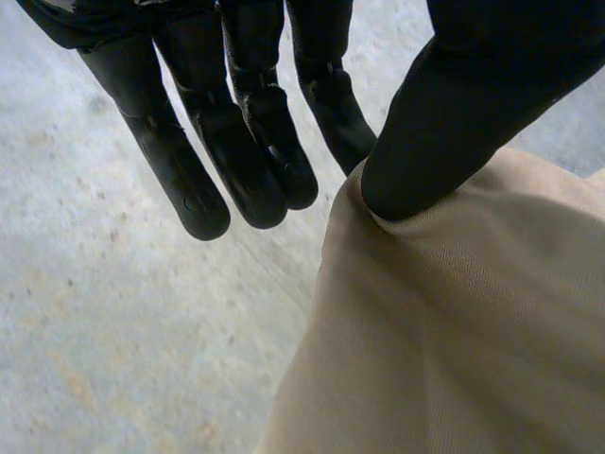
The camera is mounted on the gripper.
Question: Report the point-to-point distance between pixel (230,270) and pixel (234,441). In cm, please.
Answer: 27

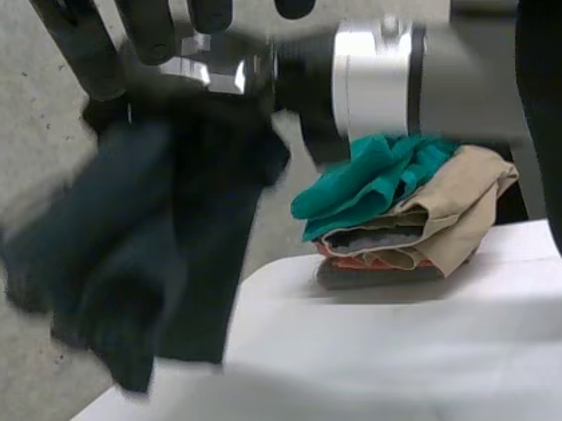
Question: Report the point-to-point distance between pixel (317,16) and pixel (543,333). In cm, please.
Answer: 108

